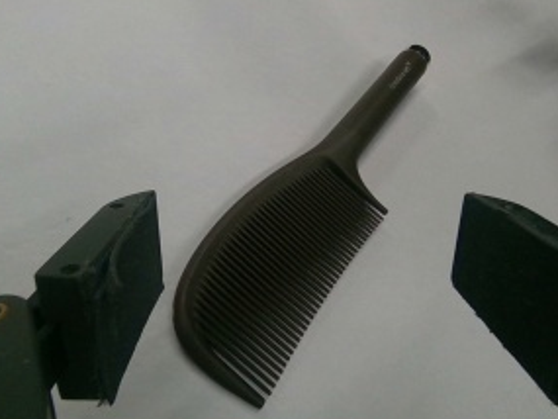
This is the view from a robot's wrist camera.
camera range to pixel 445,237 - 21.1 cm
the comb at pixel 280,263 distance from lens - 16.7 cm
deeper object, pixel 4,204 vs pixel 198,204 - pixel 198,204
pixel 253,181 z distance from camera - 18.8 cm
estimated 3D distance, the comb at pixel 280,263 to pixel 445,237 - 9.2 cm
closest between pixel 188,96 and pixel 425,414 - pixel 425,414
